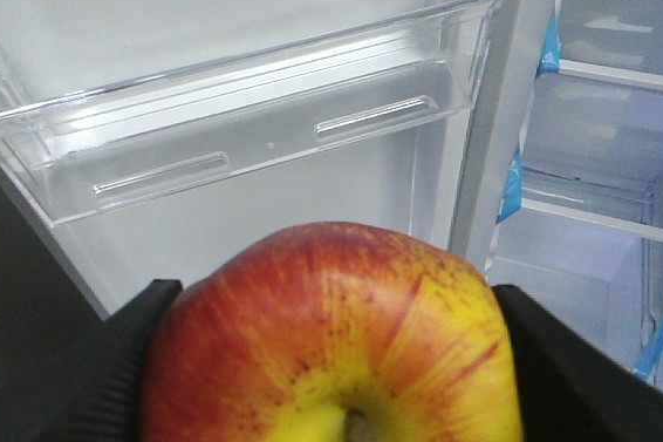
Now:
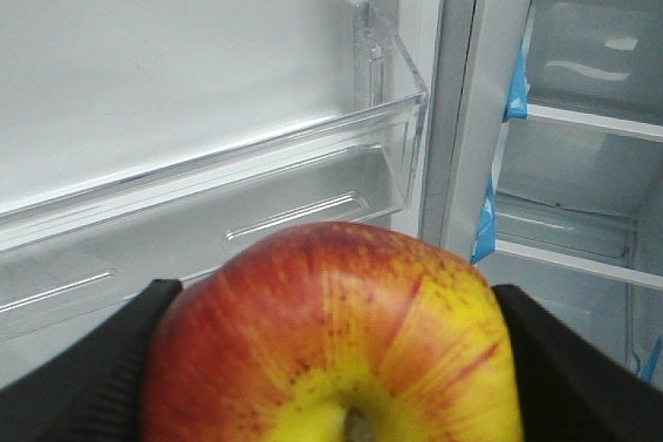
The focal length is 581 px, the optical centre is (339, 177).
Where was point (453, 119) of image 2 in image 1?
[501, 53]
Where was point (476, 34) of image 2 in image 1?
out of view
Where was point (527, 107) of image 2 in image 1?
[559, 62]
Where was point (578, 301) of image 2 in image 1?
[593, 274]
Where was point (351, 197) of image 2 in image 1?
[422, 100]
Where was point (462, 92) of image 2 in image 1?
[511, 26]
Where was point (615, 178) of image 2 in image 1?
[633, 151]
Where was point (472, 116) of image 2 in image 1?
[517, 54]
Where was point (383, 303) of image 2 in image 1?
moved
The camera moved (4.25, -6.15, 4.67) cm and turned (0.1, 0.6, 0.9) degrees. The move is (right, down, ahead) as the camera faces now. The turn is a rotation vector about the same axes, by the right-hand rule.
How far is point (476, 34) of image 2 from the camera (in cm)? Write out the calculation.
Match in image 1: out of view, so can't triangulate
Estimated depth ~ 40.4 cm
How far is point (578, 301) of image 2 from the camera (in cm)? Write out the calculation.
Match in image 1: (593, 274)
Lens distortion: small
With the camera's turn undone = (593, 274) rotated by (-0.1, -0.6, -0.9) degrees = (587, 271)
Shift in y = 271 - 301 = -30 px
Pixels from centre = 271 - 177 = 94 px
Depth = (focal length * move down - pixels from centre * move ahead) / shift = (581 * (-6.15) - 94 * 4.67) / (-30) = (-3573.15 - 438.98) / (-30) = -4012.13 / (-30) = 133.7 cm
